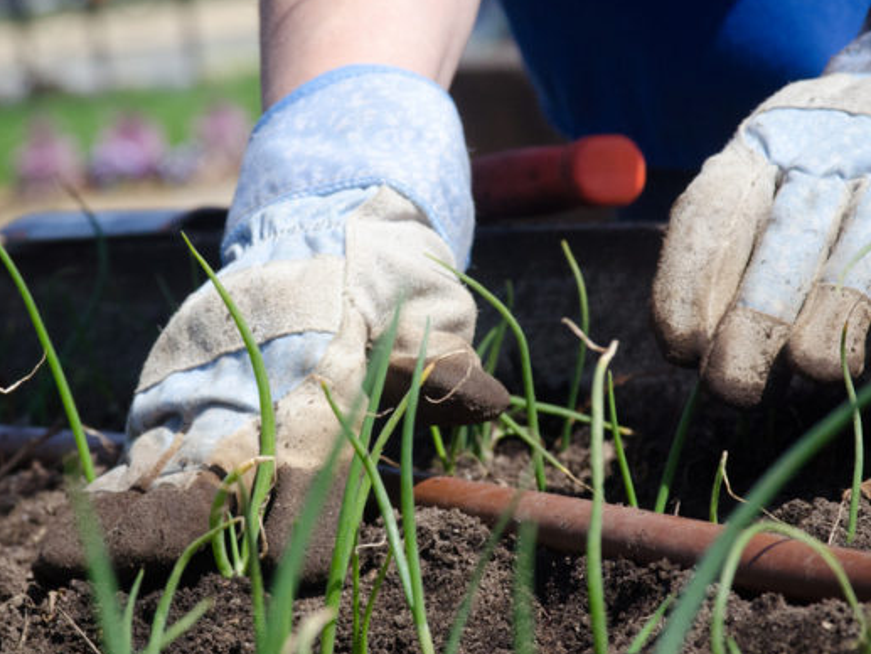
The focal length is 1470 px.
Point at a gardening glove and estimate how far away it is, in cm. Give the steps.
Location: (305, 316)
Edges: (138, 563), (447, 98)
Apparent size = sqrt((447 - 138)^2 + (563 - 98)^2) = 558 px
Actual size: about 23.4 cm
Distance = focal length * actual size / apparent size = 1470 * 23.4 / 558 = 61.6 cm
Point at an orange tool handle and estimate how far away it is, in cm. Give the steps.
Location: (558, 177)
Edges: (474, 189), (646, 164)
Apparent size = sqrt((646 - 474)^2 + (189 - 164)^2) = 174 px
Actual size: about 9.0 cm
Distance = focal length * actual size / apparent size = 1470 * 9.0 / 174 = 76.0 cm
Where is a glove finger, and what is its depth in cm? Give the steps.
Location: (775, 285)
Edges: (723, 398), (824, 177)
Apparent size = sqrt((824 - 723)^2 + (398 - 177)^2) = 243 px
Actual size: about 9.9 cm
Distance = focal length * actual size / apparent size = 1470 * 9.9 / 243 = 59.9 cm
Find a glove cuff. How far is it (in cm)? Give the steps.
Location: (359, 150)
Edges: (243, 157), (464, 145)
Apparent size = sqrt((464 - 243)^2 + (157 - 145)^2) = 221 px
Actual size: about 10.0 cm
Distance = focal length * actual size / apparent size = 1470 * 10.0 / 221 = 66.5 cm
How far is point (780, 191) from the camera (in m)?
0.619
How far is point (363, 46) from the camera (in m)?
0.692
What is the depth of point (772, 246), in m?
0.604
